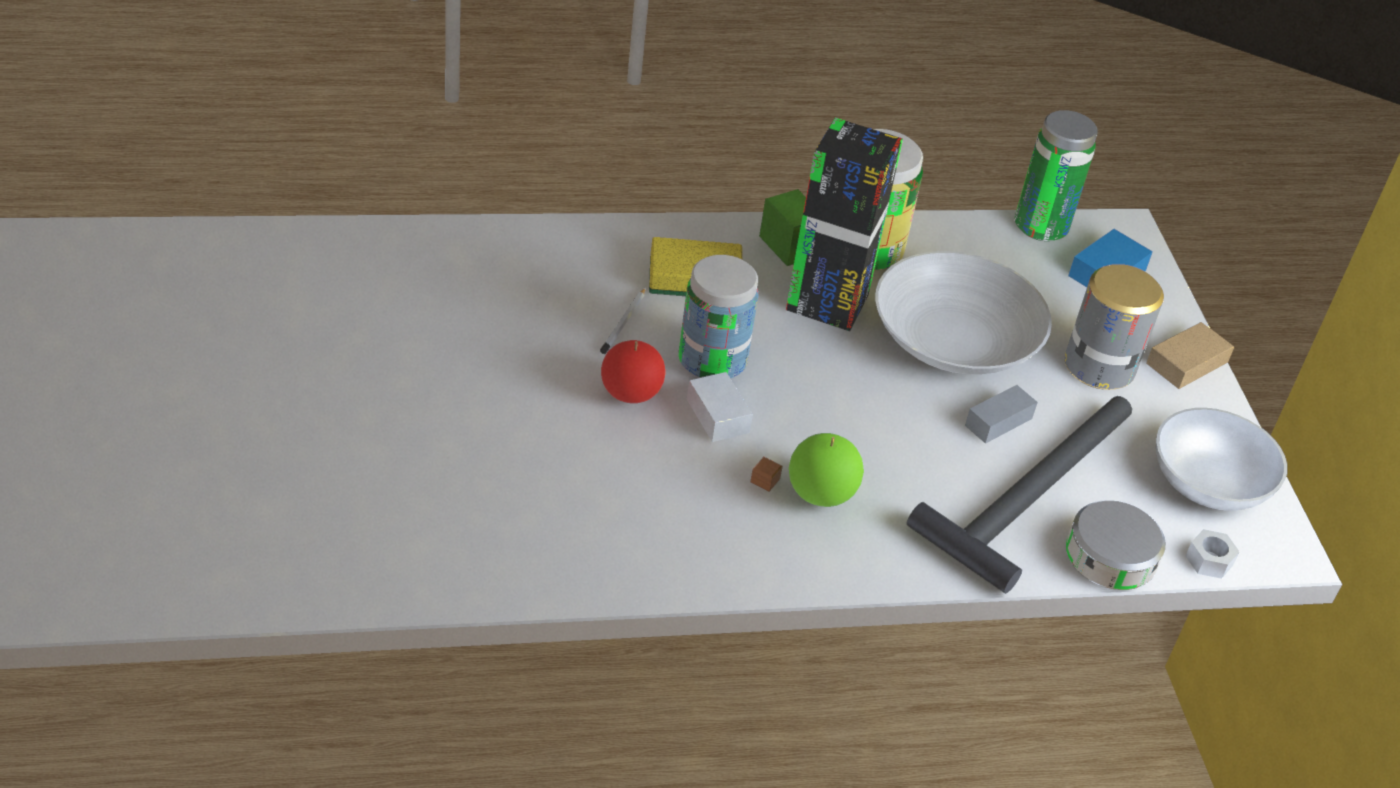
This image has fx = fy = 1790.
> Tell me how far into the scene the bowl at (1219, 459) sits, measured from the camera.
1.75 m
> What is the distance between the camera and the spot at pixel (69, 319)?
1.73 m
> What's the depth of the cube at (766, 474) in this frame?
1.65 m
> How distant is the spot at pixel (1002, 623) from the bowl at (1219, 459)?
1.04 m
> If I'm looking through this camera, how far away is the spot at pixel (158, 335)?
1.73 m
